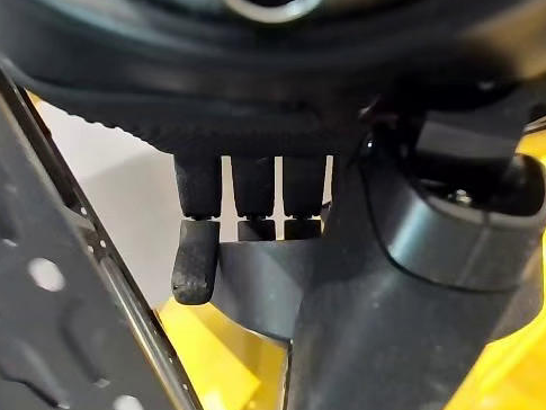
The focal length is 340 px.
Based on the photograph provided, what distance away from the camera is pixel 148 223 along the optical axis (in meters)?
0.118

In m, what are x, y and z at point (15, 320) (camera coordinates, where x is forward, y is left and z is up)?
(0.129, 0.098, -0.044)

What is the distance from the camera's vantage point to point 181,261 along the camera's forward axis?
0.123 m

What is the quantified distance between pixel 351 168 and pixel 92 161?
0.087m

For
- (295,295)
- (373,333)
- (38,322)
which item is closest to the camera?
(373,333)

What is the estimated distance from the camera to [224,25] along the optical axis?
0.052 m

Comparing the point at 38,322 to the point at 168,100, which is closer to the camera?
the point at 168,100

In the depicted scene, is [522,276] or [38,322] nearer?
[522,276]

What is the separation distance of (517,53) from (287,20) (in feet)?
0.120

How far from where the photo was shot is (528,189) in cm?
6.5

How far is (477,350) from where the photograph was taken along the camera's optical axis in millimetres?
71

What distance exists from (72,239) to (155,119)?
0.058 meters

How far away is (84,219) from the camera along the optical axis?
0.099 m

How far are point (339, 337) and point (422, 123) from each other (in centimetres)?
4.8

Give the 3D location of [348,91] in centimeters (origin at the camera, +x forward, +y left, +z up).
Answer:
(6.1, -1.3, 2.0)

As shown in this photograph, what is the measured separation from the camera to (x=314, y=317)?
0.082 m

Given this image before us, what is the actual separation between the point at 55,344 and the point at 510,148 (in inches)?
6.27

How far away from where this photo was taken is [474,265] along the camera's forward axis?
2.47 inches

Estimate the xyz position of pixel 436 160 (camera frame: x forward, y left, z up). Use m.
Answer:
(0.063, -0.030, 0.008)

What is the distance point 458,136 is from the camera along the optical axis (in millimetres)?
61

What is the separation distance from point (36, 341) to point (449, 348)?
0.144 metres

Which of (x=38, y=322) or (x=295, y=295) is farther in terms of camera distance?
(x=38, y=322)

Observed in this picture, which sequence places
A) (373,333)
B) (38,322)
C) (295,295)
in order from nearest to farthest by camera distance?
(373,333) → (295,295) → (38,322)
